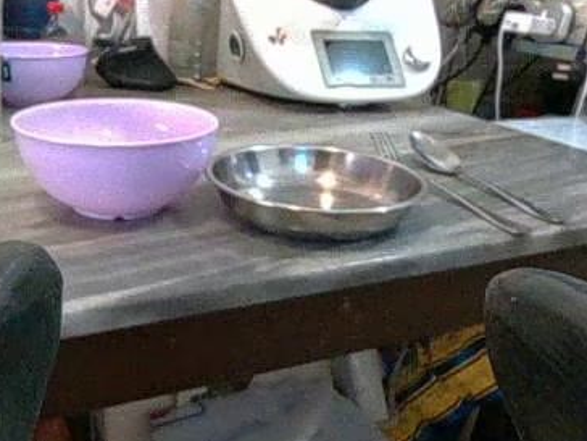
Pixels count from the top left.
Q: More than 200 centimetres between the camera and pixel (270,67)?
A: no
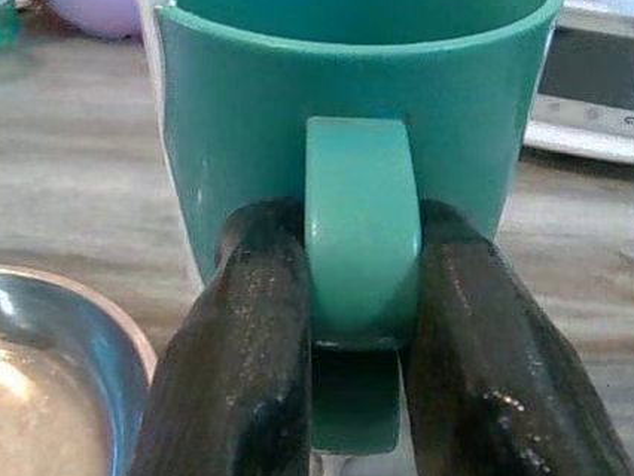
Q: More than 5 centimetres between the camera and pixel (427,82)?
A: yes
